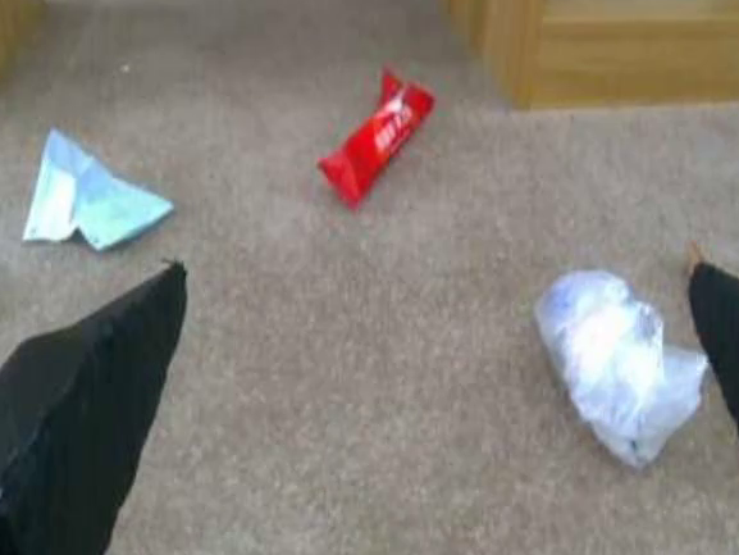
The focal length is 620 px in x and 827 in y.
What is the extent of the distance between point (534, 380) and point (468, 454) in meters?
0.084

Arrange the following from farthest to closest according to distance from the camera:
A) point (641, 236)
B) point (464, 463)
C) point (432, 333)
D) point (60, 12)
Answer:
point (60, 12)
point (641, 236)
point (432, 333)
point (464, 463)

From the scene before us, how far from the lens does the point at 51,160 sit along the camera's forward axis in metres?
0.597

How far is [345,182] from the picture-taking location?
0.619 metres

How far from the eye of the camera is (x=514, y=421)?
1.458 ft

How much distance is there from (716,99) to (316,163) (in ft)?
1.868

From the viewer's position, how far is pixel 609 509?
0.396 meters

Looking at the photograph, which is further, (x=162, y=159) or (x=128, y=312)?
(x=162, y=159)

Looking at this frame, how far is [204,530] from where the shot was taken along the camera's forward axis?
0.378 m

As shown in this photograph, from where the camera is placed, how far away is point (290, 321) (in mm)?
510

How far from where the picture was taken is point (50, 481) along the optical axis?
0.082m

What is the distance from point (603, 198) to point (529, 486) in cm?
34.0

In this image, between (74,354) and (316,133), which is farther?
(316,133)

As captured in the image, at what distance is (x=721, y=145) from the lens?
0.758 m

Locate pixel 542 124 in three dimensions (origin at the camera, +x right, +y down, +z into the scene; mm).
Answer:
(218, -144, 779)

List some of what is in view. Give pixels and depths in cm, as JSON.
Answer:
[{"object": "white paper wad", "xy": [620, 362], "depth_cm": 40.0}]

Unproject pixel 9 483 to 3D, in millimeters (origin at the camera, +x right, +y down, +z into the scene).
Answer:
(-42, 18, 74)

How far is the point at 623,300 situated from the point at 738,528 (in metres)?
0.132
